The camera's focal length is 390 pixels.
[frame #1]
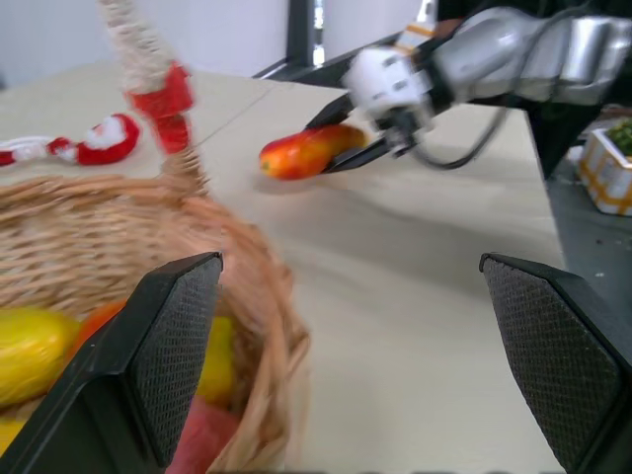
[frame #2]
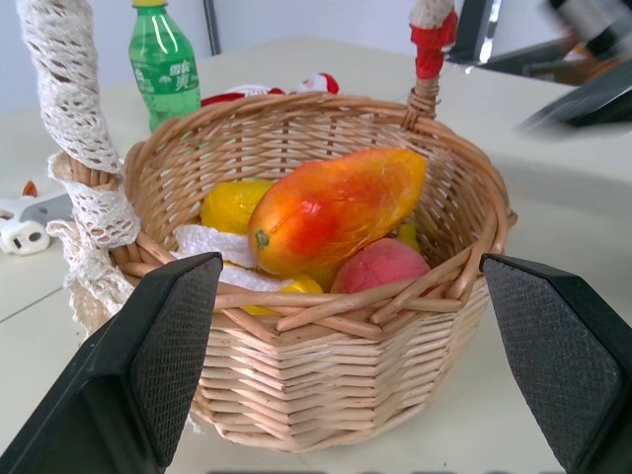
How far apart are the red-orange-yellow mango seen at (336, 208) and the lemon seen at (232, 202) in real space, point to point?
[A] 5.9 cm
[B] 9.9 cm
B
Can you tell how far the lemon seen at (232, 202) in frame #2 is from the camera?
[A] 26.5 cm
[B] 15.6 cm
A
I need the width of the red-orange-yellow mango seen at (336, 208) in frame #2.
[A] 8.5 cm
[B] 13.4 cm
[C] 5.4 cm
C
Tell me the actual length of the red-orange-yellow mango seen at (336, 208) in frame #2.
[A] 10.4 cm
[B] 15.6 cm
A
